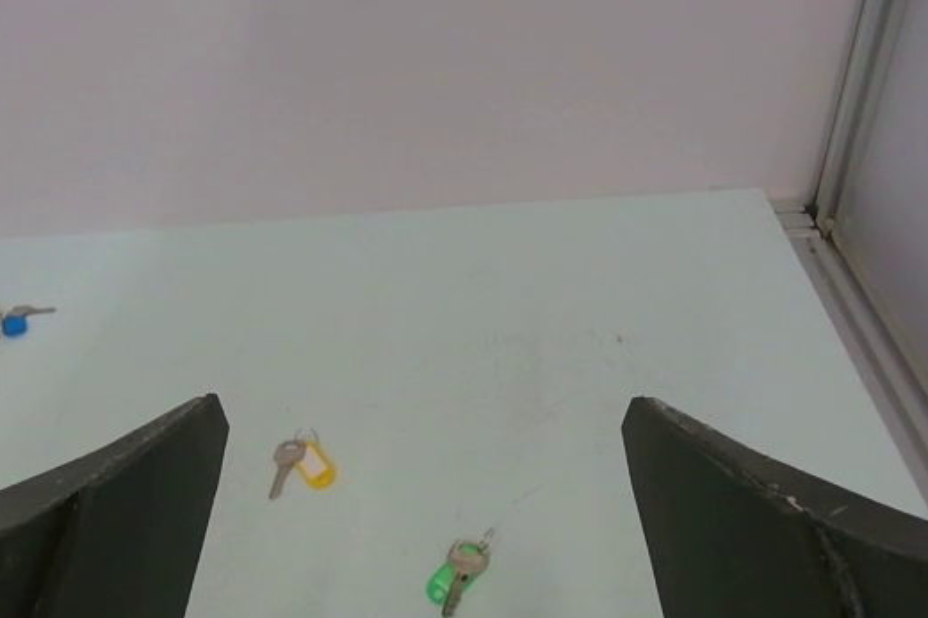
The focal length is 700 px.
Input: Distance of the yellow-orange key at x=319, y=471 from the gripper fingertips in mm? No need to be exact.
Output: Distance is 389 millimetres.
